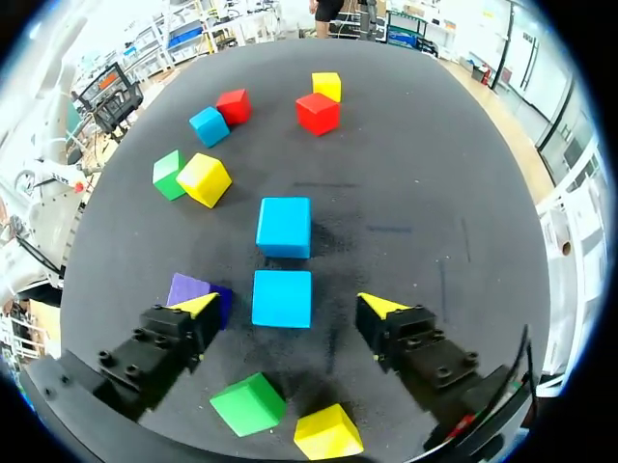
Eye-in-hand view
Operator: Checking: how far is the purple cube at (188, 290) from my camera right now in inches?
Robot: 4.1 in
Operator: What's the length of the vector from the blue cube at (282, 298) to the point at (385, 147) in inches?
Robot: 6.5 in
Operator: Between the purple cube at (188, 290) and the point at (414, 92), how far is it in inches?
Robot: 14.1 in
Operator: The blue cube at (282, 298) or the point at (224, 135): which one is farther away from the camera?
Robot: The point at (224, 135)
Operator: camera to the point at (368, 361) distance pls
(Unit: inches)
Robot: 4.1 in
